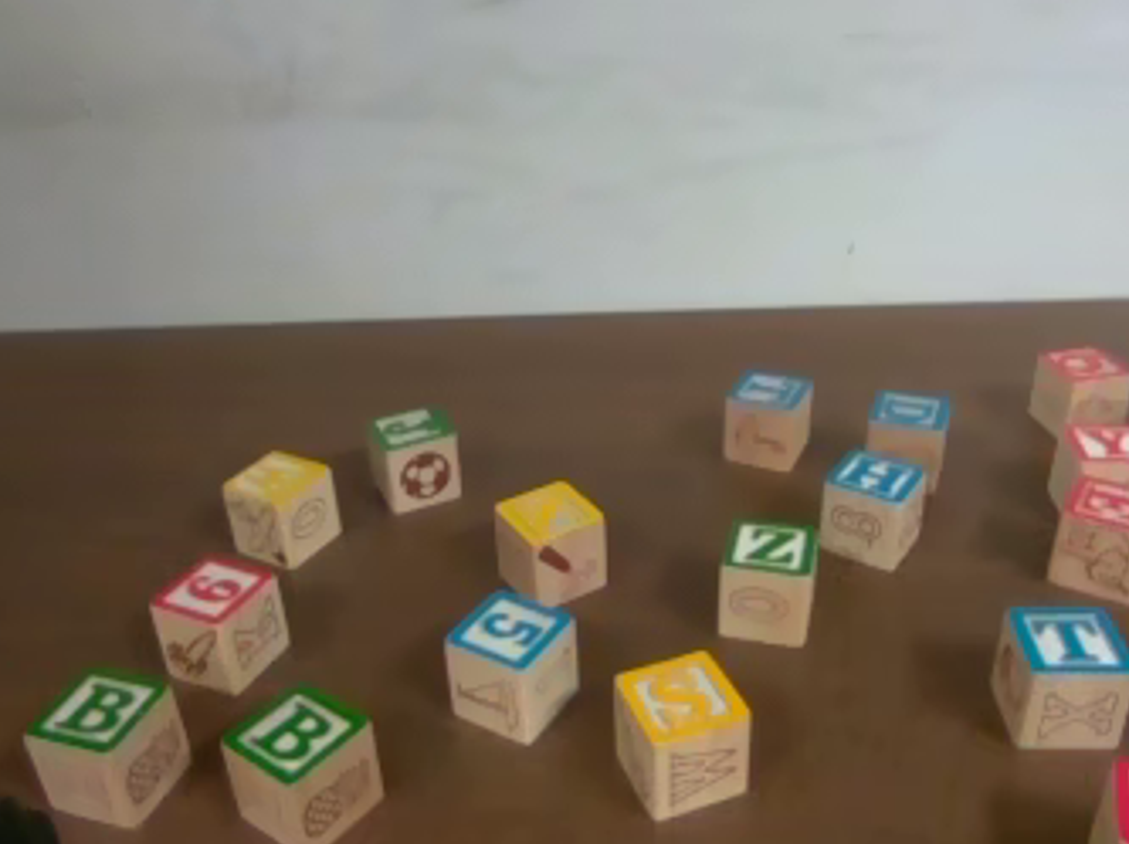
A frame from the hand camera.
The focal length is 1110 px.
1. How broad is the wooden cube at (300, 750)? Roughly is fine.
Approximately 0.04 metres
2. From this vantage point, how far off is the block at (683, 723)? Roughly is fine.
Approximately 0.30 metres
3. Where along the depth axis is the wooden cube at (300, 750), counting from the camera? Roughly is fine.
Approximately 0.30 metres
